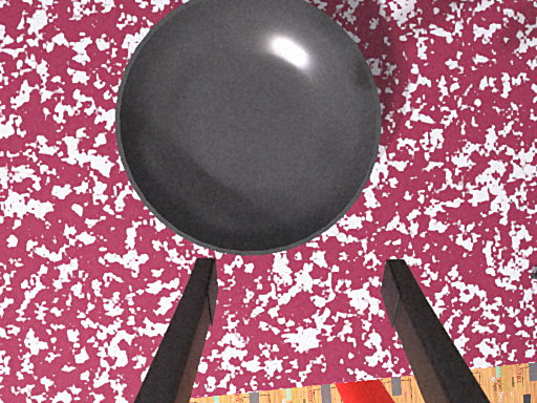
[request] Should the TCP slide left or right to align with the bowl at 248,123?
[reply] left
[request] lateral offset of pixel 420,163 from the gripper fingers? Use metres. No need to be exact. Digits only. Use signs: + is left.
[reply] -0.10
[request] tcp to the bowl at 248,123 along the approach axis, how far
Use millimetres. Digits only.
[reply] 155
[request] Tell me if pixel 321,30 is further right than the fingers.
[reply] yes
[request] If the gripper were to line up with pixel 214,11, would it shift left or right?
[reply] left
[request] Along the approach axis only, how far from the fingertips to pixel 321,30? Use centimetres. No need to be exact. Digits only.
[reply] 16
